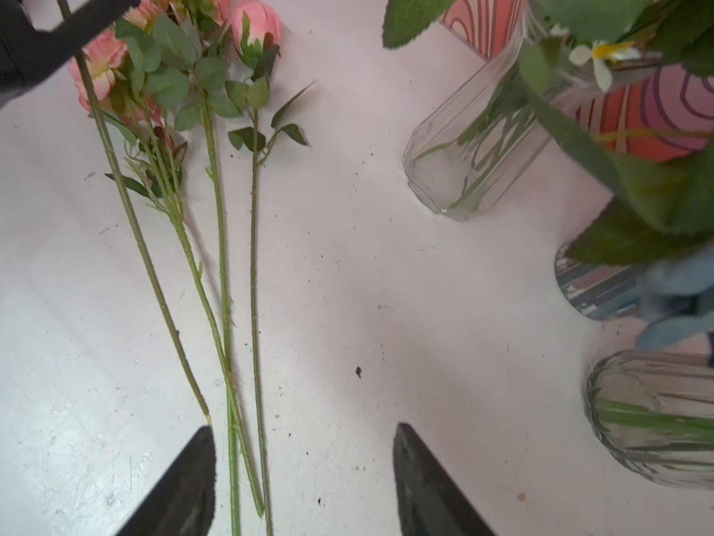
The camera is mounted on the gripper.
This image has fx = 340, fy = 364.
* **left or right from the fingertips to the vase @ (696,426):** right
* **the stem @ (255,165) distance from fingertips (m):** 0.291
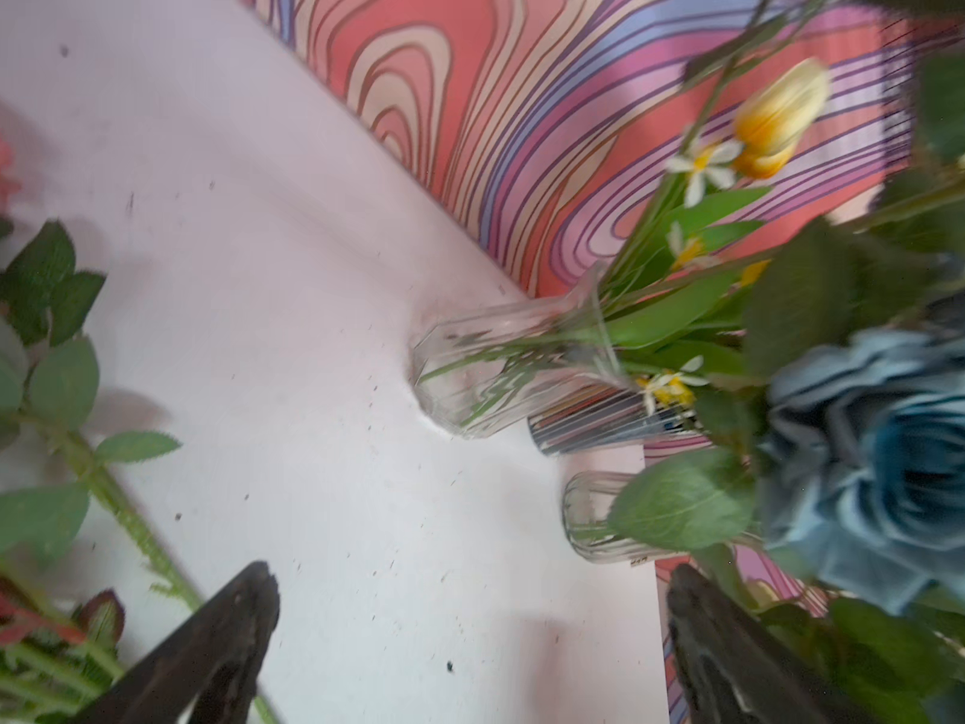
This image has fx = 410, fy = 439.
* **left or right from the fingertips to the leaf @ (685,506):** right
